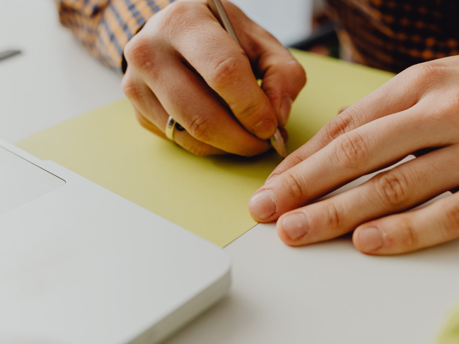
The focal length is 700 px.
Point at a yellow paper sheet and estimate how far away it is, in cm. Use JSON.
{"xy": [187, 172], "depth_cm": 36.1}
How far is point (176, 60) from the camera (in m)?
0.378
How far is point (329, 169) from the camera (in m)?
0.325
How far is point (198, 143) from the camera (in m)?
0.371
